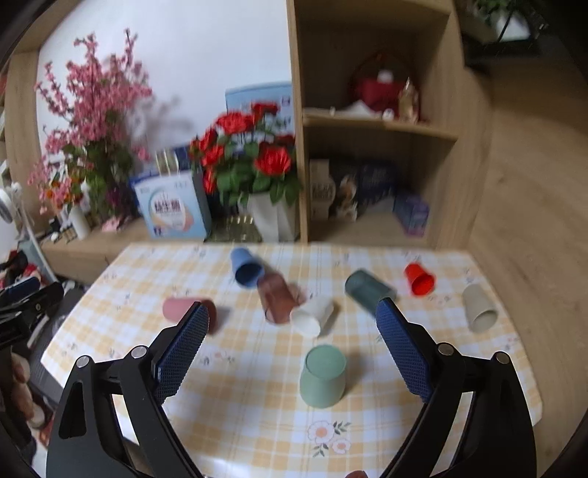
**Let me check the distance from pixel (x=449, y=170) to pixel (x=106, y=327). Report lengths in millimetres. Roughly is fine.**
1002 mm

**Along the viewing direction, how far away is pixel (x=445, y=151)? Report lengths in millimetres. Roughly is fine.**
498 mm

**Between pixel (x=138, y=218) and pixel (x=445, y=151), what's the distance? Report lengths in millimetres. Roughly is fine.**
1370 mm

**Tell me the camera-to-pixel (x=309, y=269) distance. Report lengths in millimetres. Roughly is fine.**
573 mm

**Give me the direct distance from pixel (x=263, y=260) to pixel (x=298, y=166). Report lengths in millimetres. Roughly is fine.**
264 mm

